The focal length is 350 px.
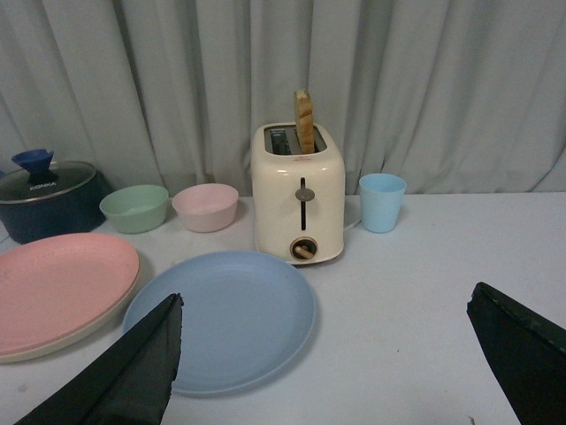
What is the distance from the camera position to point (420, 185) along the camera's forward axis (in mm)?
712

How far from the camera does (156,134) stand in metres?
0.646

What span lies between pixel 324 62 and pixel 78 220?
49.0 centimetres

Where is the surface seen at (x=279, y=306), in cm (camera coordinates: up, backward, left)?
(-11.5, -45.3, 0.5)

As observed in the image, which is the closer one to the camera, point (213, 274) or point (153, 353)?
point (153, 353)

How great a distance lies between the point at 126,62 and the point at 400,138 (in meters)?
0.486

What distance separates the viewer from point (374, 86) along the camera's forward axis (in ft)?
1.965

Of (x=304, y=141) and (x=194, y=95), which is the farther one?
(x=194, y=95)

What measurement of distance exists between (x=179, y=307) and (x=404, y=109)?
0.599 m

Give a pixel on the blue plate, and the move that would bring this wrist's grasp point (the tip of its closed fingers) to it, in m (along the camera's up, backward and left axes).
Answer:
[225,313], offset (-0.100, -0.343, 0.080)

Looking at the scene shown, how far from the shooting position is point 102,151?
0.655 meters

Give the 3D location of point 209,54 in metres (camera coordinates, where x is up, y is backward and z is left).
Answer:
(0.256, -0.553, 0.117)

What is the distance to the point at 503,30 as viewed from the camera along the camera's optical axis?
537 mm

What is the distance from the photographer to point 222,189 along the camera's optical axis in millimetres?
670

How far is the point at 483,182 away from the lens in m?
0.703

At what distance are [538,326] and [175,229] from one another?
602 mm

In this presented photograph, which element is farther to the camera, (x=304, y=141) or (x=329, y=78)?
(x=329, y=78)

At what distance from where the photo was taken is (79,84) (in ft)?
1.901
